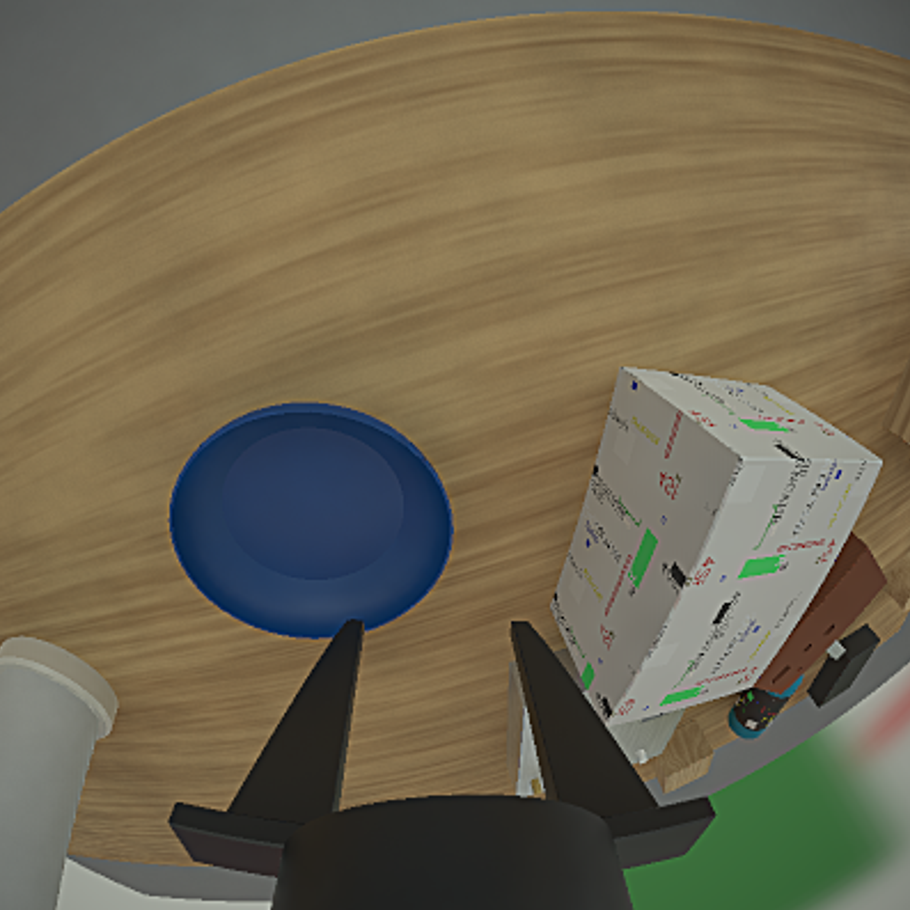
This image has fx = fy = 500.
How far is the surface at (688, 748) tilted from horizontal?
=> roughly 89 deg
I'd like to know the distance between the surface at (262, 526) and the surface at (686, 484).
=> roughly 16.1 cm
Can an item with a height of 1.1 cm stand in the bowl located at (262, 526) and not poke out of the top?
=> yes
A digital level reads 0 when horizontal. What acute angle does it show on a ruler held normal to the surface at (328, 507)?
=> roughly 90 deg
